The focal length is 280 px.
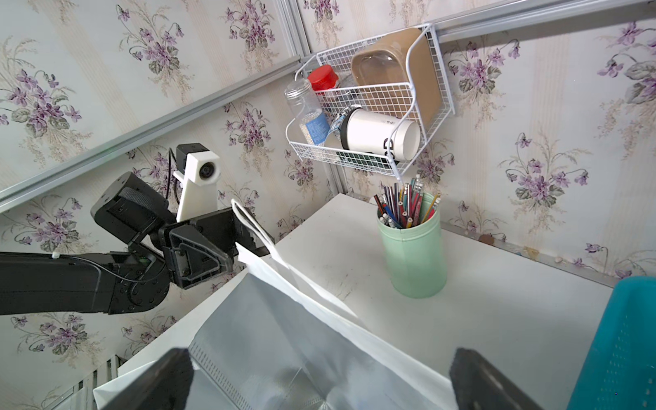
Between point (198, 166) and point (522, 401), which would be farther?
point (198, 166)

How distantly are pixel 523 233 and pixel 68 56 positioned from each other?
898mm

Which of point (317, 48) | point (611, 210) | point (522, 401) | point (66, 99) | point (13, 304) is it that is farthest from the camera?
point (317, 48)

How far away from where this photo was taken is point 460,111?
53.9cm

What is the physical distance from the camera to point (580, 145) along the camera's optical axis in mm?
432

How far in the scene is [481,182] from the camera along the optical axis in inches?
22.62

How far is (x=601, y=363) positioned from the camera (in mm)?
284

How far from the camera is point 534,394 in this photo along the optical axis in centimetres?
36.4

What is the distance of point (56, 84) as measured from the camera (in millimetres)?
473

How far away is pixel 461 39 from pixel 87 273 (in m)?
0.62

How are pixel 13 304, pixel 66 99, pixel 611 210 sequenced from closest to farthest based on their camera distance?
pixel 13 304, pixel 611 210, pixel 66 99

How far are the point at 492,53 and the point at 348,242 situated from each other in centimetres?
45.4

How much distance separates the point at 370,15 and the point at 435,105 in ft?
0.78

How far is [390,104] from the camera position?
0.49 m

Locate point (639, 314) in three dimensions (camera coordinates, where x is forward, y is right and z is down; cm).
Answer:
(33.4, 35.8, 11.8)

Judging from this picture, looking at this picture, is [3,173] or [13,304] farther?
[3,173]

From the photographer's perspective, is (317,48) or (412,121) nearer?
(412,121)

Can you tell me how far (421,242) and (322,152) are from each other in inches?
10.38

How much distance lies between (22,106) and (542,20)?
80.0cm

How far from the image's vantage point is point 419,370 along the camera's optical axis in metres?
0.12

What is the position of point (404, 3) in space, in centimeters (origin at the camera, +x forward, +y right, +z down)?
(51.2, 13.8, -34.3)

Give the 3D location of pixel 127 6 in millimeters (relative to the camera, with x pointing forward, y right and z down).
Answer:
(510, -382, -352)

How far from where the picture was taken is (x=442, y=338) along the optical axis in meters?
0.45
